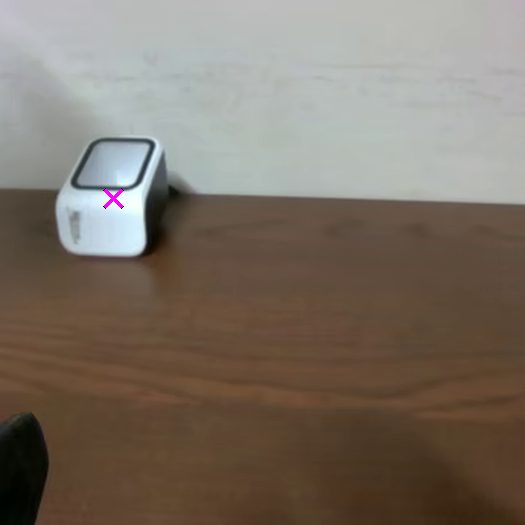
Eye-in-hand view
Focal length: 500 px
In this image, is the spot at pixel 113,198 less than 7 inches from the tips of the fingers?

no

